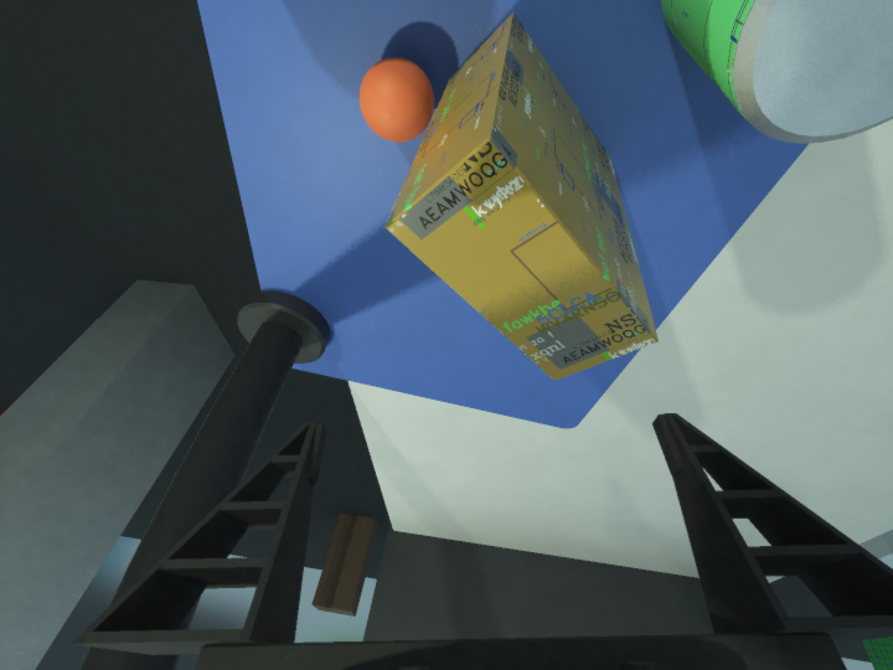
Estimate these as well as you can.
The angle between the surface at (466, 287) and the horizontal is 0°.
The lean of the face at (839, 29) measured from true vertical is 90°.
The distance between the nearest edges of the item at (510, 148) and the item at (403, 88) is 0.008m.
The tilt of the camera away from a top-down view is 48°.
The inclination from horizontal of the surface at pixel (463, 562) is 90°.
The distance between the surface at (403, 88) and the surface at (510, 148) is 0.132m.
